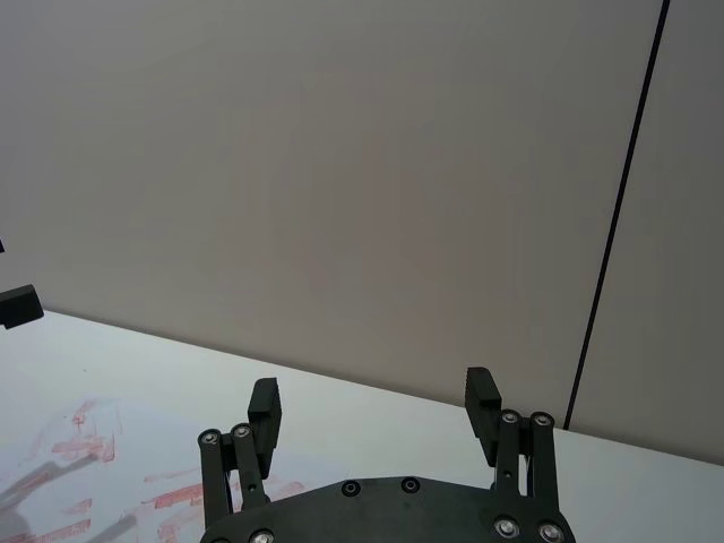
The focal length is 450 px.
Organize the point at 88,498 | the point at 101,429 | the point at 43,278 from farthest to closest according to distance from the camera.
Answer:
the point at 43,278, the point at 101,429, the point at 88,498

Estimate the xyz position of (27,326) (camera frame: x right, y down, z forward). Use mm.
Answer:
(-425, 69, 555)

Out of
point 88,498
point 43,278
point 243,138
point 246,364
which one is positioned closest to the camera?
point 88,498

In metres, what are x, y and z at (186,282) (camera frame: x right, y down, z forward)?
(-0.213, 0.013, 0.529)

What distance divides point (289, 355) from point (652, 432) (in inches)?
15.30

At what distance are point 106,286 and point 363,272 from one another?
34.0 centimetres

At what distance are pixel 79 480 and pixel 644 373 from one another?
50.6cm

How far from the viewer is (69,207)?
54.3 centimetres

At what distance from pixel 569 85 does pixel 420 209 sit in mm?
168

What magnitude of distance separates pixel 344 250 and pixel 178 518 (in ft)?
0.903

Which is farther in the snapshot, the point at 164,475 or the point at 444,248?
the point at 444,248

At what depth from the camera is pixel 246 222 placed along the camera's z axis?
0.489 m

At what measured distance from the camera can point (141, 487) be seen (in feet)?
1.123

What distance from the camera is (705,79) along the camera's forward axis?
13.91 inches

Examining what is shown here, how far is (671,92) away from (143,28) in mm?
505

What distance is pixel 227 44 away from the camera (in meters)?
0.445

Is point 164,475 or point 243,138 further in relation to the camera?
point 243,138

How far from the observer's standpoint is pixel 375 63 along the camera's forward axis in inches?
16.30

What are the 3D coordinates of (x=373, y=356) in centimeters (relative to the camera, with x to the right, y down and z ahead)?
(1.1, 9.4, 49.2)

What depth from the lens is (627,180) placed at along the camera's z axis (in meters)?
0.387

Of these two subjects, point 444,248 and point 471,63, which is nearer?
point 471,63

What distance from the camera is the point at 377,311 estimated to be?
1.565 feet

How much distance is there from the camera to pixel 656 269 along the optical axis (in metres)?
0.400
